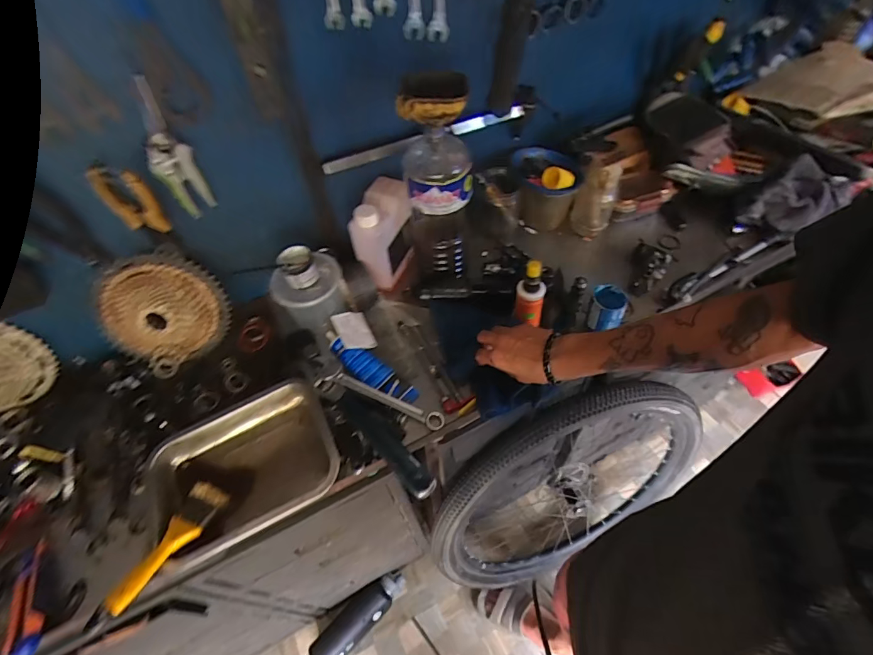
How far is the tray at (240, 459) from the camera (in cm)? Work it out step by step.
Edge pixels: (156, 523), (332, 435)
True size parallel to the image plane ≈ 27.4 cm
Size in pixels = √((332 - 156)² + (523 - 435)²) = 197 px
Focal length ≈ 420 px
Depth = focal length · true size / size in pixels = 420 · 27.4 / 197 = 58.4 cm
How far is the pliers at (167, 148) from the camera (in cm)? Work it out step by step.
Edge pixels: (133, 77), (217, 204)
True size parallel to the image plane ≈ 19.9 cm
Size in pixels = √((217 - 133)² + (204 - 77)²) = 152 px
Depth = focal length · true size / size in pixels = 420 · 19.9 / 152 = 55.0 cm
